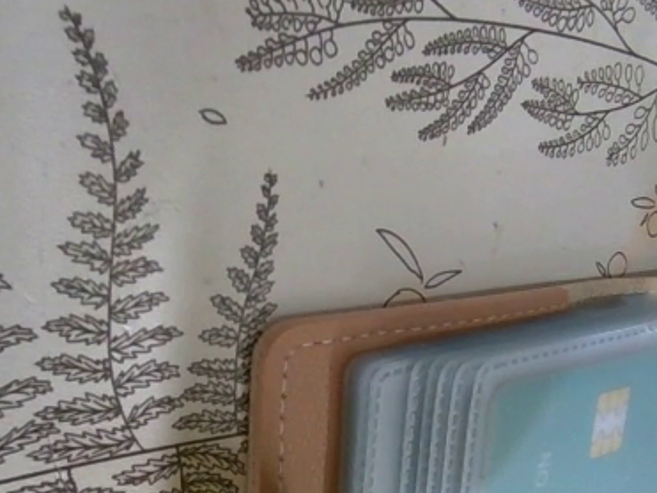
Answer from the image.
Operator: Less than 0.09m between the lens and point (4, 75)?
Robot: yes
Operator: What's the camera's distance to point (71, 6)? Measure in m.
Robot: ~0.068m
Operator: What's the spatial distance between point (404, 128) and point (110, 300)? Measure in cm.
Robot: ~4.5cm
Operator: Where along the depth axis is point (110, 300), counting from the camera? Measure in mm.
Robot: ~74mm
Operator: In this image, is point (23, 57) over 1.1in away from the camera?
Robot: yes
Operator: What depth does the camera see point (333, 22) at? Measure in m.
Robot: ~0.086m
